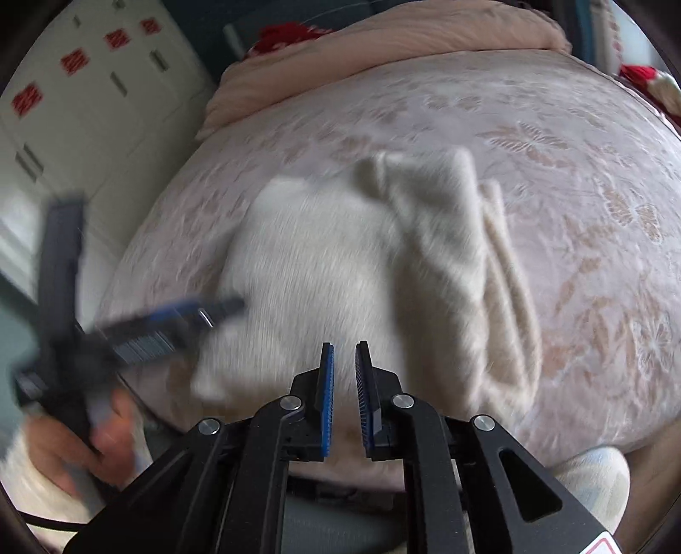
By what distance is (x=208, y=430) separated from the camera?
0.063m

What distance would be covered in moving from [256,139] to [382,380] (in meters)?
0.655

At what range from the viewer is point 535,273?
190 millimetres

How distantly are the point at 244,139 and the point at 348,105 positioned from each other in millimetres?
292

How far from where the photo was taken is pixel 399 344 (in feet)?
0.525

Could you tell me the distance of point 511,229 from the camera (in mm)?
222

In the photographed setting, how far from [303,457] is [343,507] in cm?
15.8

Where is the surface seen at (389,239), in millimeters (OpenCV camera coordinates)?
(36, -36, 193)

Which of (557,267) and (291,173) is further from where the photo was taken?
(291,173)

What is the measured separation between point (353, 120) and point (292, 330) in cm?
44.5

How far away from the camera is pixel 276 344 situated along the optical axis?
178mm

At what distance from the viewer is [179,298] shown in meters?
0.345

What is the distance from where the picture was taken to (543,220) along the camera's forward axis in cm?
21.4

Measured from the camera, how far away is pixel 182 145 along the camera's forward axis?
1.391 metres

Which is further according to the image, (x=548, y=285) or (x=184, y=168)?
(x=184, y=168)

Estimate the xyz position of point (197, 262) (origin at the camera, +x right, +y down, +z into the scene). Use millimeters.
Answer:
(-226, -40, 371)

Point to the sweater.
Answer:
(319, 264)

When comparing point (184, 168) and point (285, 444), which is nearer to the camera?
point (285, 444)
